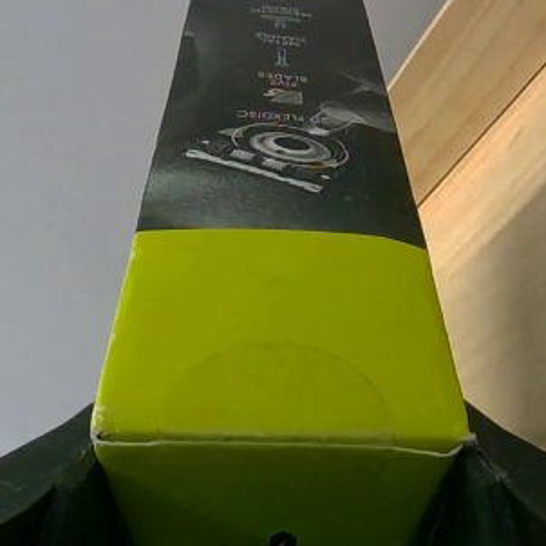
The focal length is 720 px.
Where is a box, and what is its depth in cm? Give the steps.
Pixel: (279, 396)
Opposite edges: (111, 338), (445, 338)
Span in the image = 445 − 111 = 334 px
Real span ≈ 5.0 cm
Distance = focal length × real span ÷ span in the image = 720 × 5.0 ÷ 334 = 10.8 cm
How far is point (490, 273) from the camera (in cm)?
27.4
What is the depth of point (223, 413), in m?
0.10
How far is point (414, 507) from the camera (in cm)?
10.2
